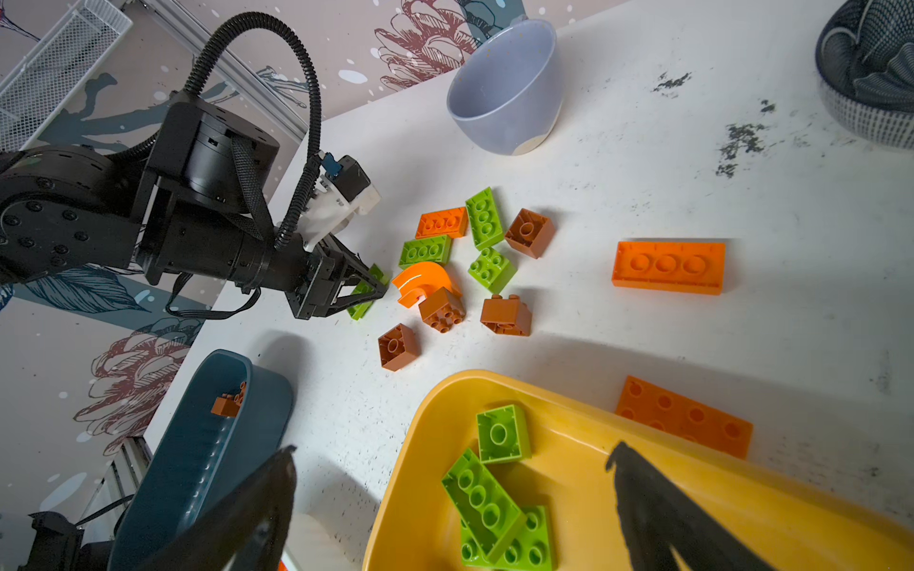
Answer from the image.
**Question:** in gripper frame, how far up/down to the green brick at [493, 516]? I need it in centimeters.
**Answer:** The up/down move of the end effector in its own frame that lines it up with the green brick at [493, 516] is 13.2cm down.

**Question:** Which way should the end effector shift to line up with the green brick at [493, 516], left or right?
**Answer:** Going by the photo, right.

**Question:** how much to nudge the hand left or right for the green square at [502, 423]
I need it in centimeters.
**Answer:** 3.6cm right or so.

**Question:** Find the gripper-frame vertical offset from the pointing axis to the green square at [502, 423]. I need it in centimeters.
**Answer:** The gripper should go 10.3cm down.

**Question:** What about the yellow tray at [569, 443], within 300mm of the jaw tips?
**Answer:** Yep

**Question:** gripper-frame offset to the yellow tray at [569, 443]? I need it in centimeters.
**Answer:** The gripper should go 7.9cm right, 10.4cm down and 8.6cm forward.

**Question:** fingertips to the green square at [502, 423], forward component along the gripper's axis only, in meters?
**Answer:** 0.102m in the pointing direction.

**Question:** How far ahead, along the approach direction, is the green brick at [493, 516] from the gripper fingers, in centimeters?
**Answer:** 5.8cm.

